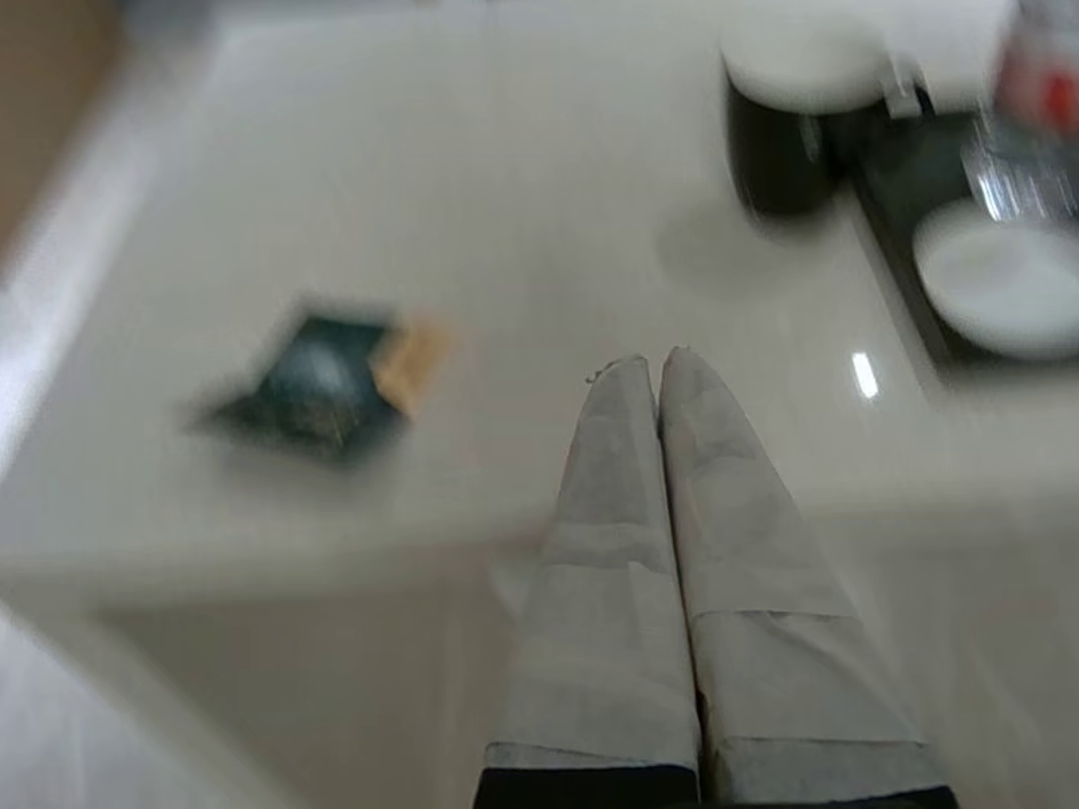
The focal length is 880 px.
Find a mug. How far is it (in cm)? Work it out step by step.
Pixel: (826, 93)
Opposite edges: (822, 13), (834, 190)
Size in pixels = √((834 - 822)² + (190 - 13)²) = 177 px
Real size ≈ 10.4 cm
Distance from the camera = focal length · real size / size in pixels = 880 · 10.4 / 177 = 51.7 cm
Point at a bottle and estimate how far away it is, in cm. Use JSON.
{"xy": [1040, 126], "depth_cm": 47.9}
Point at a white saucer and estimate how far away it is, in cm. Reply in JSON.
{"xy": [1023, 280], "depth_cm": 48.0}
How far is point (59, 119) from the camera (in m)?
2.364
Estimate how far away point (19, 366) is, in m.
1.812
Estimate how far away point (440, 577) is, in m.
0.431
